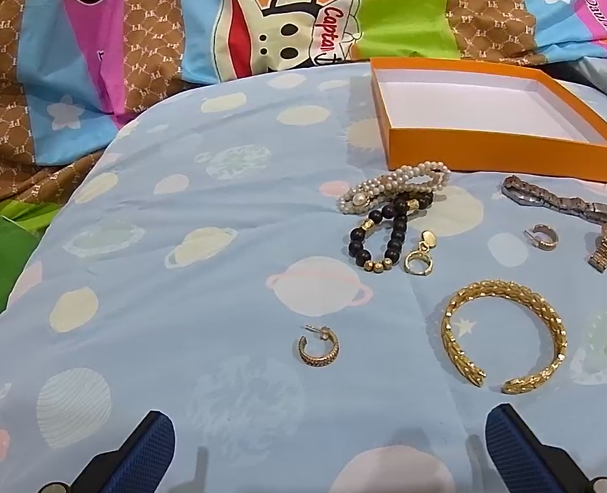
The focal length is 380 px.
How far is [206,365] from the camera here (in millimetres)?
163

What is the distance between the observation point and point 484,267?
0.602 feet

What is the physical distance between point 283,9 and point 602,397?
0.557 m

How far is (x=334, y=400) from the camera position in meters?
0.143

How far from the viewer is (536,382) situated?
0.130 m

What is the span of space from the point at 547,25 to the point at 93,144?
2.387 feet

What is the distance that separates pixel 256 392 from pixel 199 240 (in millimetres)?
112

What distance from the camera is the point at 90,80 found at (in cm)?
50.1

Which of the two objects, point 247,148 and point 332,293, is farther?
point 247,148

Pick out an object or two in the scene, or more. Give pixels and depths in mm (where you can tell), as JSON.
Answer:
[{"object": "pearls", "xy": [392, 185], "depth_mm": 223}, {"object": "box", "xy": [508, 156], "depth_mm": 238}, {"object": "beads", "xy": [383, 240], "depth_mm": 210}, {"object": "sheet", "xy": [215, 293], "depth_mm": 196}, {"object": "bangle", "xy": [505, 341]}]

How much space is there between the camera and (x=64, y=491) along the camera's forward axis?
60 millimetres

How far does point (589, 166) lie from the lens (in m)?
0.228

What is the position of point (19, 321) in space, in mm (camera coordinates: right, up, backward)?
(-192, -42, -201)

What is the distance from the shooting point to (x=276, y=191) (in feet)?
0.844

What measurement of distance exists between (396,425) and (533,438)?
0.063 m

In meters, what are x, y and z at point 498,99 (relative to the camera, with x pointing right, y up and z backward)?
(0.205, 0.166, -0.356)

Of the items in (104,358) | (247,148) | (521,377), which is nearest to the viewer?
(521,377)

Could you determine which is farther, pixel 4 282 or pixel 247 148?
pixel 4 282
